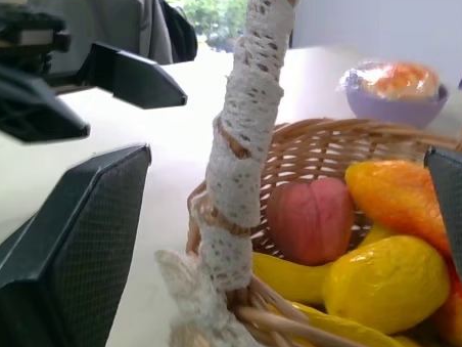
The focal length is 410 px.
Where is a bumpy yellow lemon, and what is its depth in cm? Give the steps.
Position in the image: (385, 286)
Edge pixels: (327, 310), (445, 265)
Span in the image = sqrt((445 - 327)^2 + (310 - 265)^2) = 126 px
Physical span ≈ 6.8 cm
Depth = focal length * physical span / span in the image = 410 * 6.8 / 126 = 22.1 cm
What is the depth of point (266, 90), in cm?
11.7
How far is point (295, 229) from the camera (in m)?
0.262
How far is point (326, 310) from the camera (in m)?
0.214
